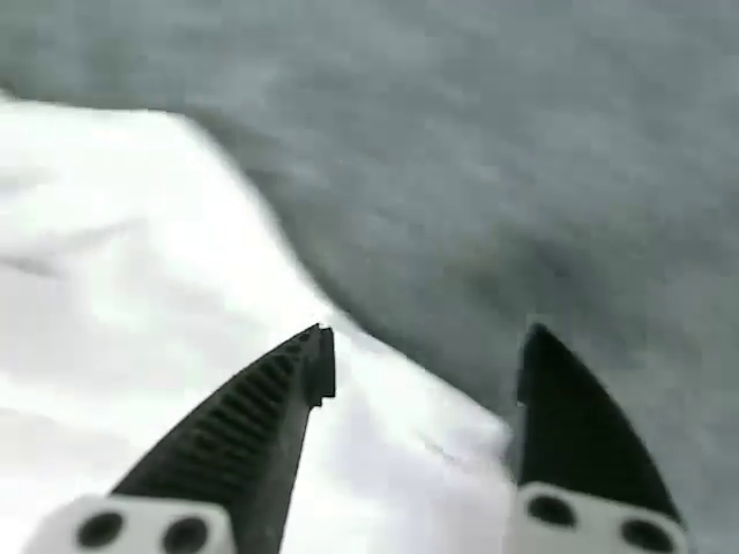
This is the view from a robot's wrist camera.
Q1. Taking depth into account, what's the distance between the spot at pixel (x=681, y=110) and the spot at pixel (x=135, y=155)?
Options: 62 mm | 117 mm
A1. 117 mm

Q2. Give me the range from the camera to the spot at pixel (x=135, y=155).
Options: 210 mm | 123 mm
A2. 123 mm

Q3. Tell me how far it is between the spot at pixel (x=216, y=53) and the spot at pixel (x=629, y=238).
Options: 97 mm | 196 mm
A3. 97 mm

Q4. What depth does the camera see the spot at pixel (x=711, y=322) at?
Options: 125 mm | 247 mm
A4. 125 mm

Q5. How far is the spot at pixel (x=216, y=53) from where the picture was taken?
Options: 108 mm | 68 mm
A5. 108 mm

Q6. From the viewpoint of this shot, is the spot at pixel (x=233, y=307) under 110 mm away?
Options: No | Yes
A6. No

